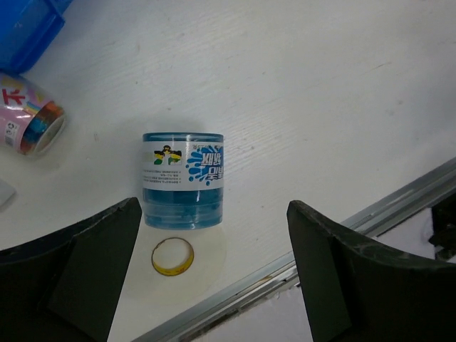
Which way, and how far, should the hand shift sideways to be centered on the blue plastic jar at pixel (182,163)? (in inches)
0.9 inches left.
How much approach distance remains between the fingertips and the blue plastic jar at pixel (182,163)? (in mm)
48 millimeters.
